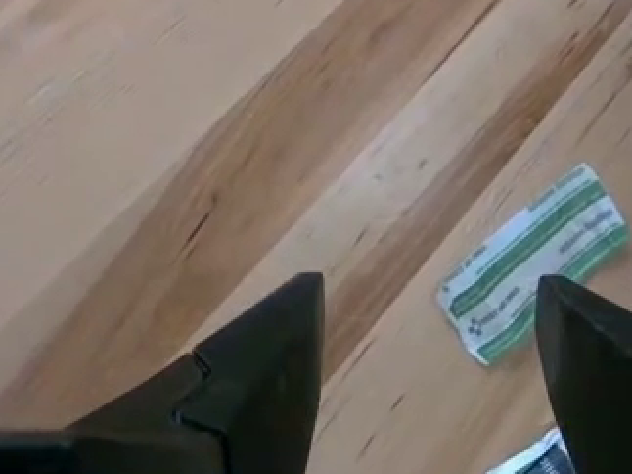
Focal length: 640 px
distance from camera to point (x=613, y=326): 80 mm.
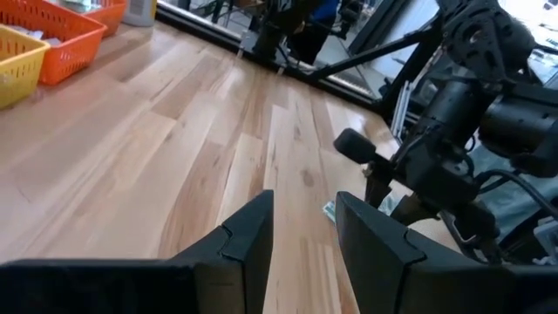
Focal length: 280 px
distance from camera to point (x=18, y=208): 216 mm.
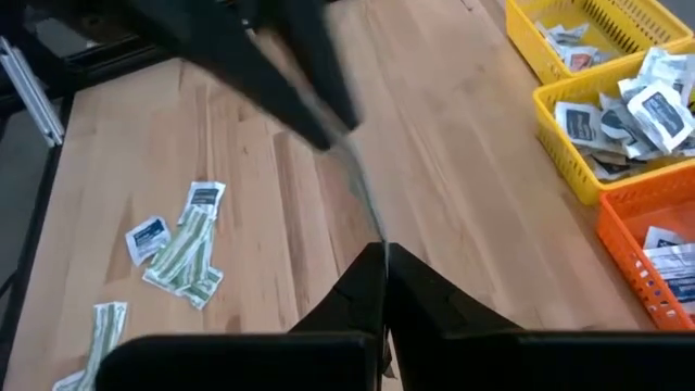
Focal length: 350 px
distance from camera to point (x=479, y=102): 398 mm.
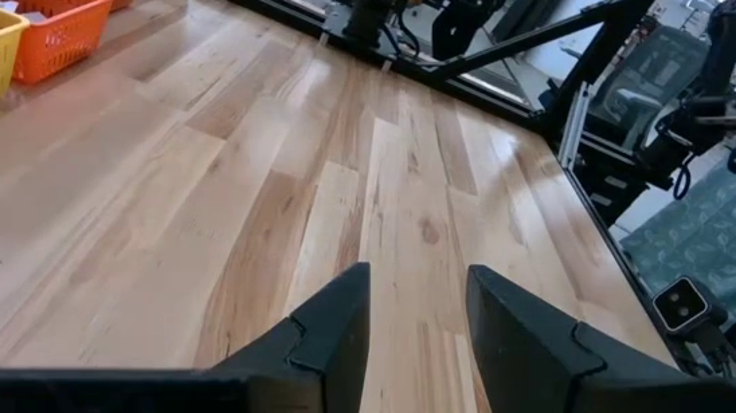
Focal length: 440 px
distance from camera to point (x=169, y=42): 494 mm.
